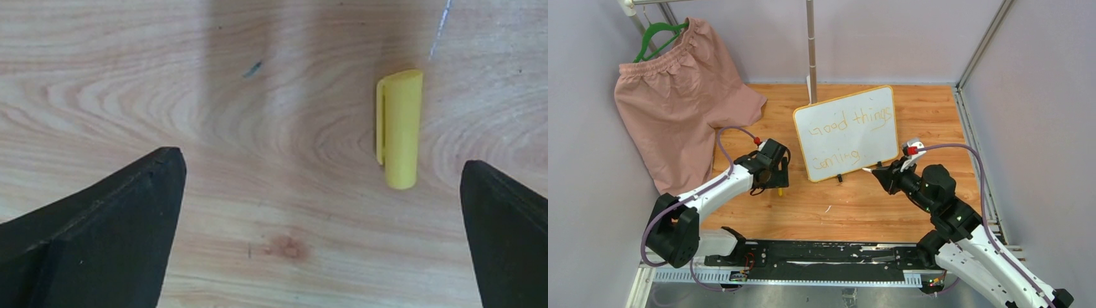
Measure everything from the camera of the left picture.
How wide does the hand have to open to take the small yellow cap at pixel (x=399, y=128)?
1.5 cm
